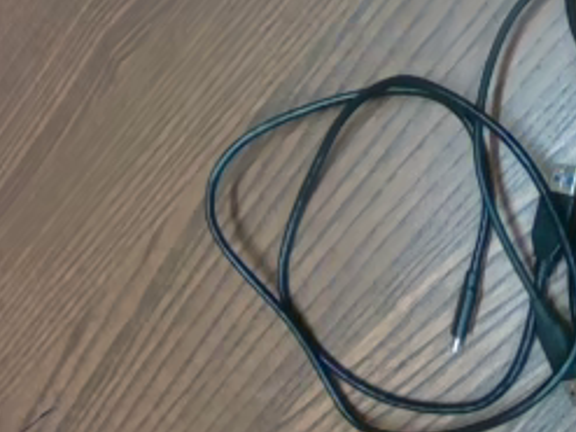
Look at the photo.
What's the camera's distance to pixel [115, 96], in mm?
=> Approx. 430 millimeters
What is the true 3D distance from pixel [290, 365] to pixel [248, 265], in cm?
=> Approx. 5.4 centimeters
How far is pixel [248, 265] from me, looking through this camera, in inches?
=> Approx. 15.3 inches
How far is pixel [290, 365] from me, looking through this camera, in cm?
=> Approx. 37.5 centimeters
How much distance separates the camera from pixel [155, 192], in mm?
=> Approx. 416 millimeters
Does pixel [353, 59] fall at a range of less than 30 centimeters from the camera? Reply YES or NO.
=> NO
